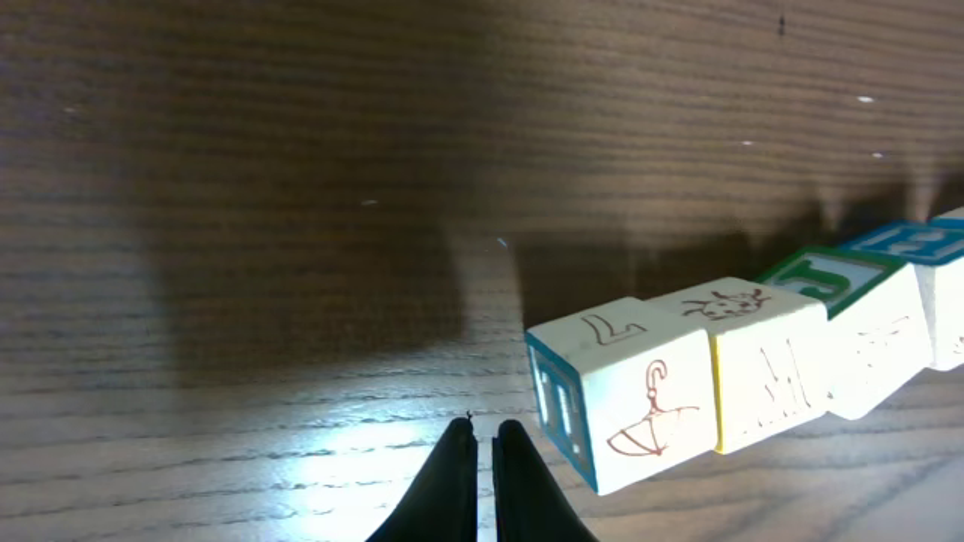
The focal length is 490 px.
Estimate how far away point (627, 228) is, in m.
0.126
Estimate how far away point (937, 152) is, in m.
0.156
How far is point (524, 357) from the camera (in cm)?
12.3
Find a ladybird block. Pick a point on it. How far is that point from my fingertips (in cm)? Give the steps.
Where the fingertips would meet: at (480, 445), depth ~ 9.5 cm
Ladybird block: at (862, 283), depth ~ 11.7 cm
Forward = object depth - fingertip depth = 11.7 - 9.5 = 2.2 cm
Right of the fingertips ~ 9.2 cm
Down from the fingertips ~ -3.1 cm
Straight-line distance = sqrt(forward**2 + right**2 + down**2) = sqrt(2.2**2 + 9.2**2 + (-3.1)**2) = 10.0 cm
